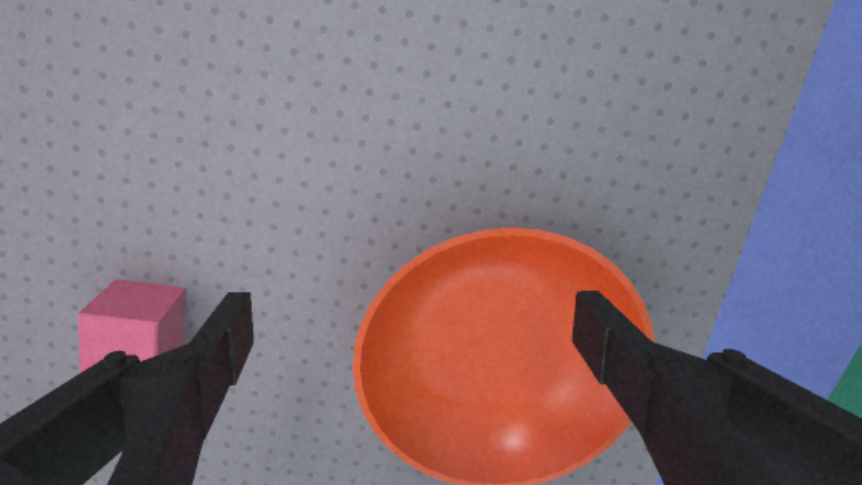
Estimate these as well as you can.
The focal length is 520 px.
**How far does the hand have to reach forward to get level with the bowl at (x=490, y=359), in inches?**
~2.6 in

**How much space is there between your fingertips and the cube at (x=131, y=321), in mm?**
~118 mm

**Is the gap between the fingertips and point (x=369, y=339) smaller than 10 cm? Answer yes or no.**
yes

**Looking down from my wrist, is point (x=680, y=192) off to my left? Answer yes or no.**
no

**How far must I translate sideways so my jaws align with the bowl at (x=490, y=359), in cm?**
right by 4.1 cm

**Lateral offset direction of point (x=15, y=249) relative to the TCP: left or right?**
left

